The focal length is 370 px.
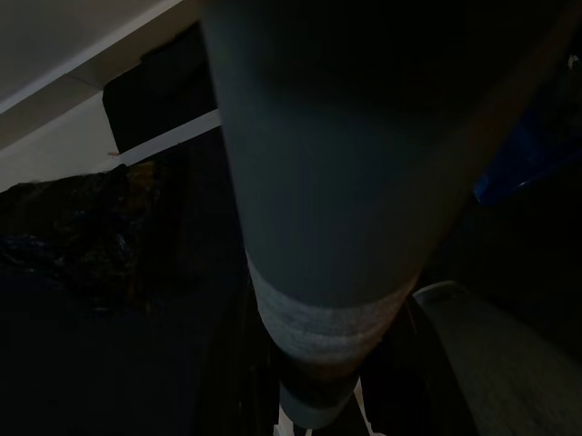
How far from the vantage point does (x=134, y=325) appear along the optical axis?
708 millimetres

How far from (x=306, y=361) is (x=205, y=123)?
63.9 centimetres

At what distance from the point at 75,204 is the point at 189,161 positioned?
0.217 meters

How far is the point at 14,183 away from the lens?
29.84 inches

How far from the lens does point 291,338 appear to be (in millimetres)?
61

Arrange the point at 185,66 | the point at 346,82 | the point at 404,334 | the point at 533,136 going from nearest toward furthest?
1. the point at 346,82
2. the point at 404,334
3. the point at 533,136
4. the point at 185,66

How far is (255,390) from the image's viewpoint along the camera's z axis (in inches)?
2.47

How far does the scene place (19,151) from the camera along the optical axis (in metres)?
0.756

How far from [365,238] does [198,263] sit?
657 millimetres

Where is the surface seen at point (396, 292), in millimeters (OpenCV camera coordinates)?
(15, 11, 55)

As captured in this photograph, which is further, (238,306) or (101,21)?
(101,21)

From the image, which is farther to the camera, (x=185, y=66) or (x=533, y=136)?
(x=185, y=66)

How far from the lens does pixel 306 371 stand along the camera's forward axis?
6.8 cm

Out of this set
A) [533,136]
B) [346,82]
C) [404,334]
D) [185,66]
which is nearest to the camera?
[346,82]

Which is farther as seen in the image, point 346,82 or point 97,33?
point 97,33

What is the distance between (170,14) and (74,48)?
0.171 m

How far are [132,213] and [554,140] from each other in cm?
65.6

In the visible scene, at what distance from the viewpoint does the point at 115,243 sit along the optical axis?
642 millimetres

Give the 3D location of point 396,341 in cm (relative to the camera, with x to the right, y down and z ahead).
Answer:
(1.9, 2.4, 7.0)

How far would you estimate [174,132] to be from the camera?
26.26 inches

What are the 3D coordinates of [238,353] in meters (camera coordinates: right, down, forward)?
(-0.009, 0.024, 0.063)

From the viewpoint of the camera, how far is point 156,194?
654mm

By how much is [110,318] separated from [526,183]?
0.756 m
